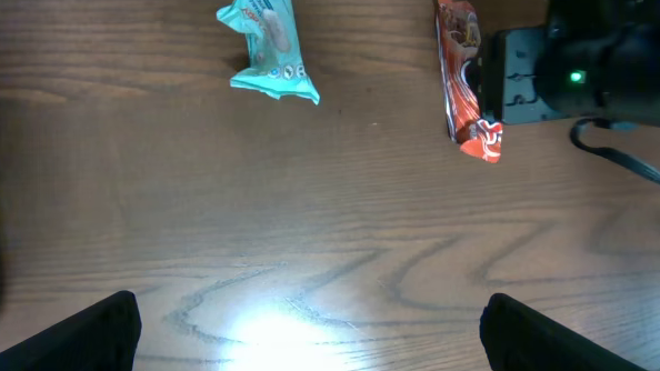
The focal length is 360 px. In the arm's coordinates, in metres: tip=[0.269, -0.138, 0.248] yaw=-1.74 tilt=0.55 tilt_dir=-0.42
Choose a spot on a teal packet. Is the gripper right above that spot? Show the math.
Teal packet: pixel (259, 12)
Going straight down, the gripper lands at: (266, 240)
Offset right in the image ~ -0.011 m
Offset up in the image ~ 0.202 m
Image right, in the arm's axes = (cos(yaw), sin(yaw)) = (cos(-1.74), sin(-1.74)) = (-0.168, -0.986)
Image up, in the arm's axes = (-sin(yaw), cos(yaw)) = (0.986, -0.168)
Move = offset right * image right + offset up * image up = -0.011 * (-0.168, -0.986) + 0.202 * (0.986, -0.168) = (0.201, -0.023) m
Target = tip + move = (0.269, -0.138) + (0.201, -0.023) = (0.470, -0.161) m
Length of the move = sqrt(0.201**2 + (-0.023)**2) = 0.202 m
Lined up (within 0.02 m)? 0.202 >= 0.02, so no
